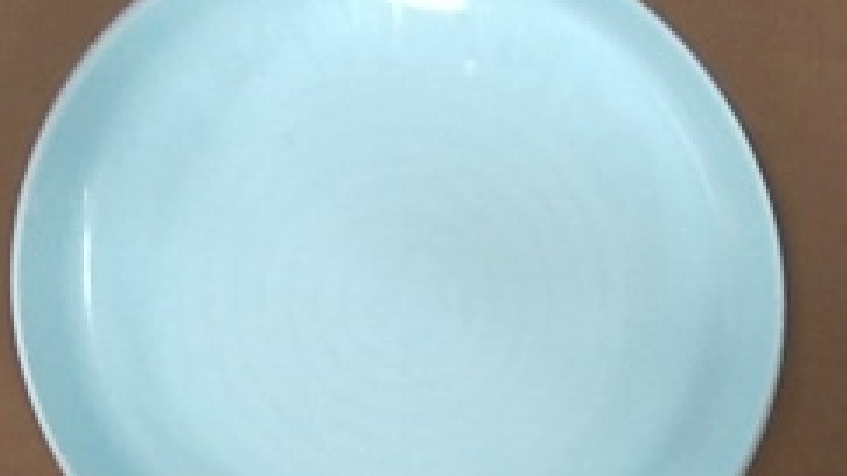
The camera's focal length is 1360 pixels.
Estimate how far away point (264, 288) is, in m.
0.337
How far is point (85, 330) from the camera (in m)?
0.336
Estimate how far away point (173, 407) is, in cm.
34.7
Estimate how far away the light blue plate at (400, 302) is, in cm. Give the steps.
True size ~ 18.4 cm
Opposite edges: (15, 290), (782, 290)
Size in the image = 782 - 15 = 767 px
Distance from the camera = focal length * true size / size in the image = 1360 * 18.4 / 767 = 32.6 cm
